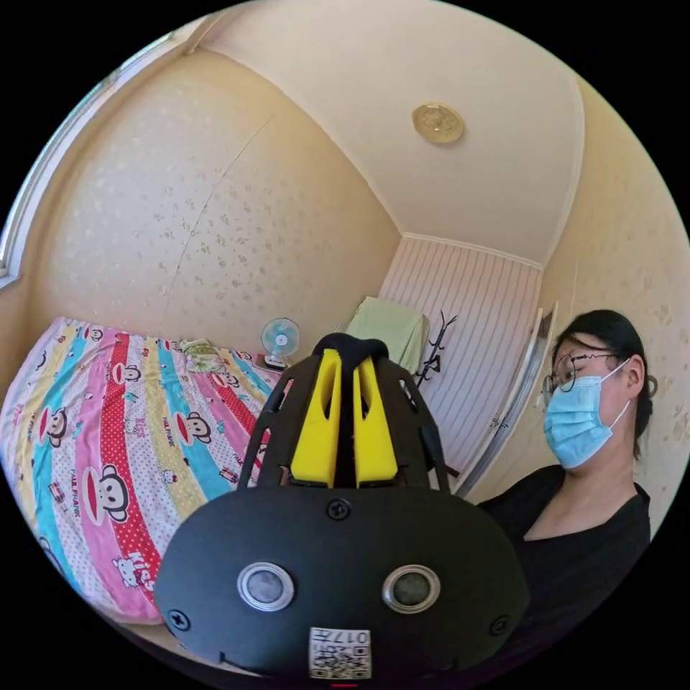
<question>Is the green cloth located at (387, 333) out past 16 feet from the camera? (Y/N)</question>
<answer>N</answer>
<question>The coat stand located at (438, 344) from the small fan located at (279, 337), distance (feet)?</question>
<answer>5.8</answer>
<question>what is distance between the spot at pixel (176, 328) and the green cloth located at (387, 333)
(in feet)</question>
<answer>6.9</answer>
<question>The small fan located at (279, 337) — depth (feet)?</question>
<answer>5.3</answer>
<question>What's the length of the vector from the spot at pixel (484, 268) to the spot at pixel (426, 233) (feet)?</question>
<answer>3.1</answer>
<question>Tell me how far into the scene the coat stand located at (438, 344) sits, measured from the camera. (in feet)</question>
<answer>7.5</answer>
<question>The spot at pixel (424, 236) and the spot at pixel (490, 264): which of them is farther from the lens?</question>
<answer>spot at pixel (424, 236)</answer>
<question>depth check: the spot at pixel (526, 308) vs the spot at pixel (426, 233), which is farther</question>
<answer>spot at pixel (426, 233)</answer>
